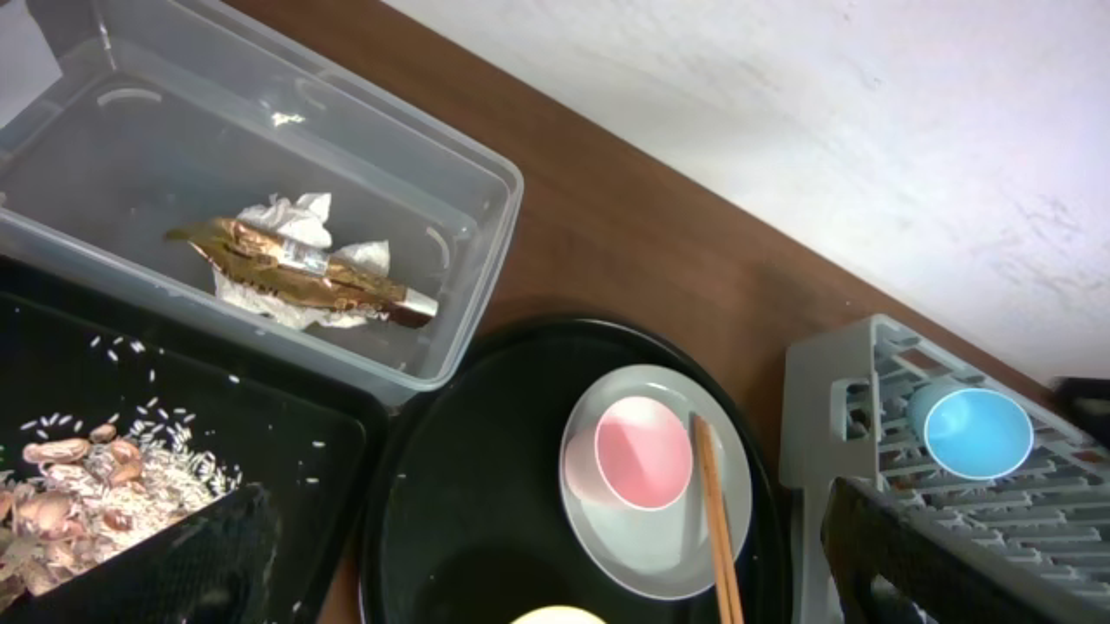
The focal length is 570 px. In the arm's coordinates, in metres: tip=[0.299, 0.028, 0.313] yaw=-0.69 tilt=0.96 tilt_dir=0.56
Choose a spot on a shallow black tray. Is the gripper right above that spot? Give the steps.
Shallow black tray: at (476, 557)
Going straight down, the gripper lands at: (345, 557)
Offset right in the image ≈ 0.091 m
Offset up in the image ≈ 0.003 m
Image right, in the arm's axes = (cos(yaw), sin(yaw)) = (cos(-0.69), sin(-0.69)) = (0.771, -0.637)
Image up, in the arm's axes = (-sin(yaw), cos(yaw)) = (0.637, 0.771)
Move = offset right * image right + offset up * image up = 0.091 * (0.771, -0.637) + 0.003 * (0.637, 0.771) = (0.072, -0.056) m
Goal = tip + move = (0.299, 0.028) + (0.072, -0.056) = (0.371, -0.028) m
Distance to move = sqrt(0.072^2 + (-0.056)^2) = 0.091 m
Lined up (within 0.02 m)? 0.091 >= 0.02, so no
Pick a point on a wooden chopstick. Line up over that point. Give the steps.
Wooden chopstick: at (722, 581)
Going straight down, the gripper lands at: (345, 557)
Offset right in the image ≈ 0.284 m
Offset up in the image ≈ -0.012 m
Image right, in the arm's axes = (cos(yaw), sin(yaw)) = (cos(-0.69), sin(-0.69)) = (0.771, -0.637)
Image up, in the arm's axes = (-sin(yaw), cos(yaw)) = (0.637, 0.771)
Move = offset right * image right + offset up * image up = 0.284 * (0.771, -0.637) + (-0.012) * (0.637, 0.771) = (0.211, -0.190) m
Goal = tip + move = (0.299, 0.028) + (0.211, -0.190) = (0.510, -0.162) m
Distance to move = sqrt(0.211^2 + (-0.190)^2) = 0.284 m
Already lined up (within 0.02 m)? 0.284 >= 0.02, so no
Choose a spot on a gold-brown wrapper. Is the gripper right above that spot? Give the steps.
Gold-brown wrapper: at (264, 260)
Going straight down, the gripper lands at: (345, 557)
Offset right in the image ≈ -0.084 m
Offset up in the image ≈ 0.174 m
Image right, in the arm's axes = (cos(yaw), sin(yaw)) = (cos(-0.69), sin(-0.69)) = (0.771, -0.637)
Image up, in the arm's axes = (-sin(yaw), cos(yaw)) = (0.637, 0.771)
Move = offset right * image right + offset up * image up = -0.084 * (0.771, -0.637) + 0.174 * (0.637, 0.771) = (0.046, 0.188) m
Goal = tip + move = (0.299, 0.028) + (0.046, 0.188) = (0.345, 0.216) m
Distance to move = sqrt(0.046^2 + 0.188^2) = 0.194 m
Lined up (within 0.02 m)? 0.194 >= 0.02, so no
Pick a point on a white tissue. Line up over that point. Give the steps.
White tissue: at (290, 219)
Going straight down, the gripper lands at: (345, 557)
Offset right in the image ≈ -0.075 m
Offset up in the image ≈ 0.209 m
Image right, in the arm's axes = (cos(yaw), sin(yaw)) = (cos(-0.69), sin(-0.69)) = (0.771, -0.637)
Image up, in the arm's axes = (-sin(yaw), cos(yaw)) = (0.637, 0.771)
Move = offset right * image right + offset up * image up = -0.075 * (0.771, -0.637) + 0.209 * (0.637, 0.771) = (0.075, 0.209) m
Goal = tip + move = (0.299, 0.028) + (0.075, 0.209) = (0.374, 0.237) m
Distance to move = sqrt(0.075^2 + 0.209^2) = 0.222 m
Already lined up (within 0.02 m)? 0.222 >= 0.02, so no
